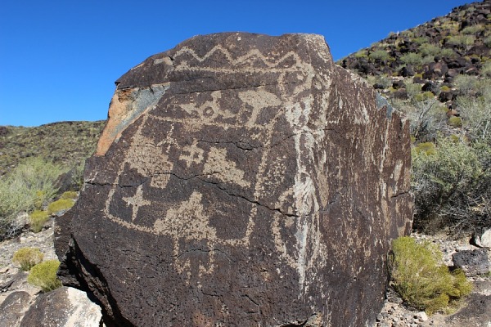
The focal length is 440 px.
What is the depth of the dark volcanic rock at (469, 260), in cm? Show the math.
Edges: (452, 262), (490, 262)
True size ≈ 36.8 cm
Apparent size = 490 - 452 = 38 px
Depth = focal length · true size / apparent size = 440 · 36.8 / 38 = 426.1 cm
